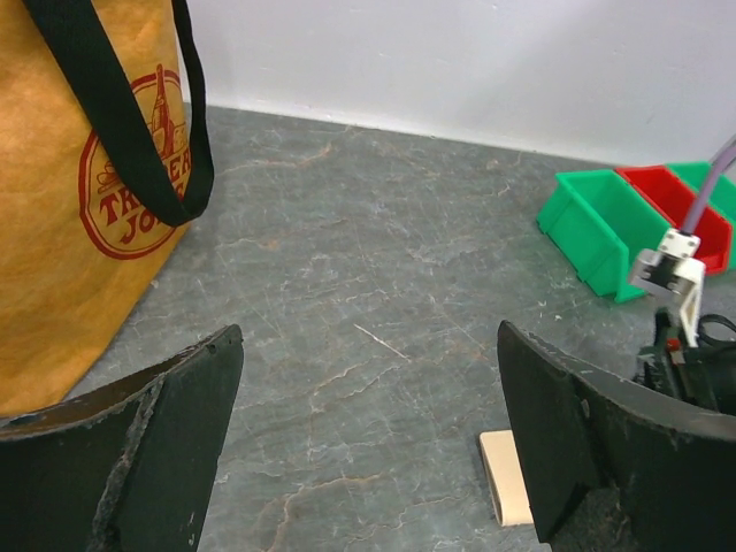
Prompt: The holder at [506, 476] or the point at [158, 522], which one's closer?
Response: point at [158, 522]

Prompt: What depth does the camera see the point at [543, 314] at (centimetres)? Digits only.
Response: 54.2

Prompt: How far away from the viewer does the point at [603, 135] sit (centimetres)? Digits only.
Response: 82.0

Prompt: I'd like to know which is nearer the camera: the point at [91, 83] or the point at [576, 40].
Response: point at [91, 83]

Prompt: How far into the scene is the point at [369, 25], counting from the camera (centimetres)? Digits only.
Response: 62.4

Prompt: So how far away from us is the point at [0, 350] in this picture (centimetres)? Digits only.
Response: 31.1

